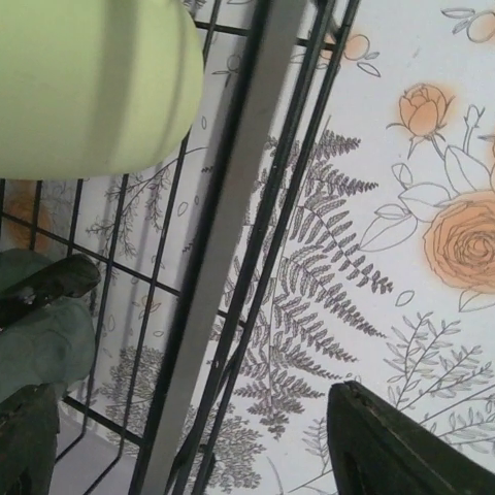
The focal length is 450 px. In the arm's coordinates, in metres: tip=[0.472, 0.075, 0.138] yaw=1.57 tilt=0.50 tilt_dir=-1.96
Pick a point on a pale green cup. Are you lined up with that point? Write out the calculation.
Pale green cup: at (22, 83)
Spot straight below the gripper: (316, 259)
Offset right in the picture ≈ -0.055 m
Offset up in the picture ≈ 0.070 m
Picture right, in the arm's axes = (cos(yaw), sin(yaw)) = (cos(1.57), sin(1.57)) = (0.001, 1.000)
Picture up, in the arm's axes = (-sin(yaw), cos(yaw)) = (-1.000, 0.001)
Move = offset right · picture right + offset up · picture up = -0.055 · (0.001, 1.000) + 0.070 · (-1.000, 0.001) = (-0.070, -0.055) m
Goal = tip + move = (0.472, 0.075) + (-0.070, -0.055) = (0.402, 0.020) m
Distance to move = √((-0.070)² + (-0.055)²) = 0.089 m
Lined up (within 0.02 m)? 0.089 ≥ 0.02, so no
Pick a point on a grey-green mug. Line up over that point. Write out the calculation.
Grey-green mug: at (42, 356)
Spot straight below the gripper: (316, 259)
Offset right in the picture ≈ -0.109 m
Offset up in the picture ≈ -0.042 m
Picture right, in the arm's axes = (cos(yaw), sin(yaw)) = (cos(1.57), sin(1.57)) = (0.001, 1.000)
Picture up, in the arm's axes = (-sin(yaw), cos(yaw)) = (-1.000, 0.001)
Move = offset right · picture right + offset up · picture up = -0.109 · (0.001, 1.000) + (-0.042) · (-1.000, 0.001) = (0.042, -0.109) m
Goal = tip + move = (0.472, 0.075) + (0.042, -0.109) = (0.514, -0.034) m
Distance to move = √(0.042² + (-0.109)²) = 0.117 m
Lined up before the move (within 0.02 m)? 0.117 ≥ 0.02, so no
